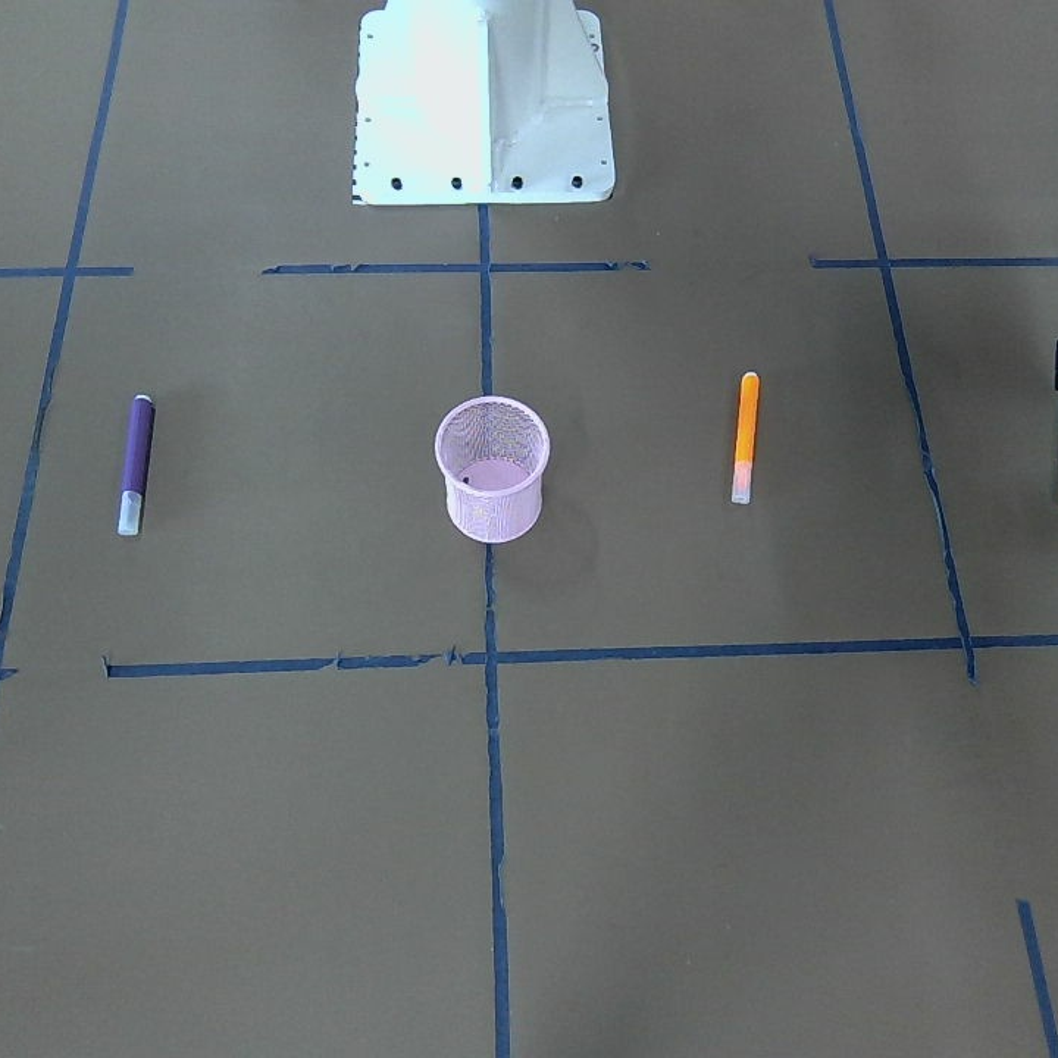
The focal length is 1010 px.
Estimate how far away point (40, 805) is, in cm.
77.3
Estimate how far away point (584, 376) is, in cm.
95.3
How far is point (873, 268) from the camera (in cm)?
101.7
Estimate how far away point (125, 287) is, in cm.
96.9
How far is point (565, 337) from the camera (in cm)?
96.7
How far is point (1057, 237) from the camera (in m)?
1.046
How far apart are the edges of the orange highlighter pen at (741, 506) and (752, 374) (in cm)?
13.2
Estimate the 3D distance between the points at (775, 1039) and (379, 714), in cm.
37.9
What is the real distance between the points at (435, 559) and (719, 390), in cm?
31.2
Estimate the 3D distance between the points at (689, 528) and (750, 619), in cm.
9.7
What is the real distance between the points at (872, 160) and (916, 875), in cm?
72.1
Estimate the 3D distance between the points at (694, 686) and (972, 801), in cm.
23.6
